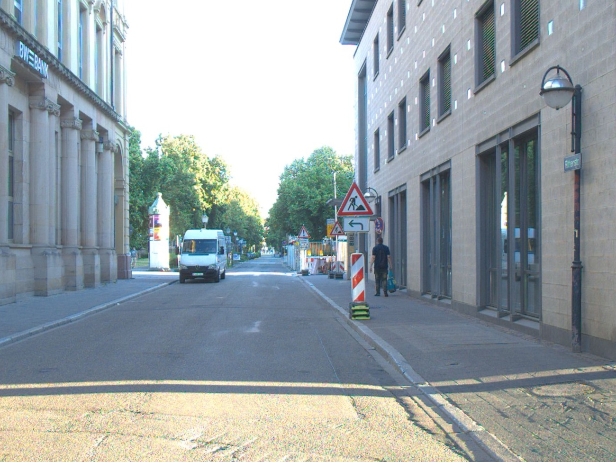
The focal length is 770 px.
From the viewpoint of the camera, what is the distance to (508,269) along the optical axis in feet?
48.5

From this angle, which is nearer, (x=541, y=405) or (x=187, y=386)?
(x=541, y=405)

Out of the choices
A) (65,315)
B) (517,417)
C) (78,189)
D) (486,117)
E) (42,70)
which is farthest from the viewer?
(78,189)

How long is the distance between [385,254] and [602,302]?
46.3ft

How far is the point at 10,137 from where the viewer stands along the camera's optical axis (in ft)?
75.1

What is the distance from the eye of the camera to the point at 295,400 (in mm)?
7959

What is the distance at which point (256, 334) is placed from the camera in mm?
14002

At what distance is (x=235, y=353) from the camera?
1138 cm

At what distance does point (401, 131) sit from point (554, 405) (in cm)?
1890

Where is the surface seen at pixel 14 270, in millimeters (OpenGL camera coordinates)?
(-7836, -1009, -20201)

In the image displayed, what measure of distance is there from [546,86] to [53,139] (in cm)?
1827

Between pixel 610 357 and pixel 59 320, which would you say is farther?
pixel 59 320

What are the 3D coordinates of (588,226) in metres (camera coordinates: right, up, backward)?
(3.81, 0.05, -10.52)

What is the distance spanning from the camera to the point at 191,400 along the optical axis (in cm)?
785

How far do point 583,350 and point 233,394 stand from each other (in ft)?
16.5

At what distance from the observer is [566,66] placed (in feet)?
37.1

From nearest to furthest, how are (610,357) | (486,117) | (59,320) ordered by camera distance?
(610,357)
(486,117)
(59,320)

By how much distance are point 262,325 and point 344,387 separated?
23.3 feet

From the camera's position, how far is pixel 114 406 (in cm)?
754

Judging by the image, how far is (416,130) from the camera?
22.8 metres

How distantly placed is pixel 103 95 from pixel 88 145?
139 inches

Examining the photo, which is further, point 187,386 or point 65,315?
point 65,315

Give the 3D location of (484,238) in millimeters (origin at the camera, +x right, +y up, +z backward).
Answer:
(3639, -143, -15970)
